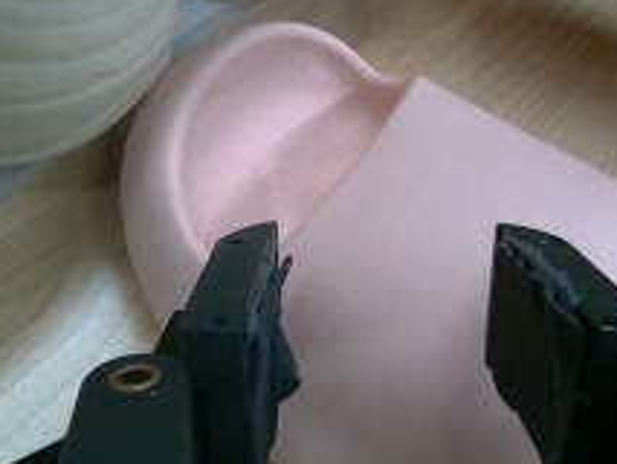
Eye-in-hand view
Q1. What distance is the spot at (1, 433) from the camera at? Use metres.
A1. About 0.15 metres.

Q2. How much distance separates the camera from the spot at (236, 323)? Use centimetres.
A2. About 8 centimetres.

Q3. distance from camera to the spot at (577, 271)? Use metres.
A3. About 0.09 metres.

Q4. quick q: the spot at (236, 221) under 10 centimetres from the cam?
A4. No.

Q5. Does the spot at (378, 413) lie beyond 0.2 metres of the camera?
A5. No.

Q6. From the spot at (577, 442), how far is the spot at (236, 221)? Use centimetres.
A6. About 11 centimetres.

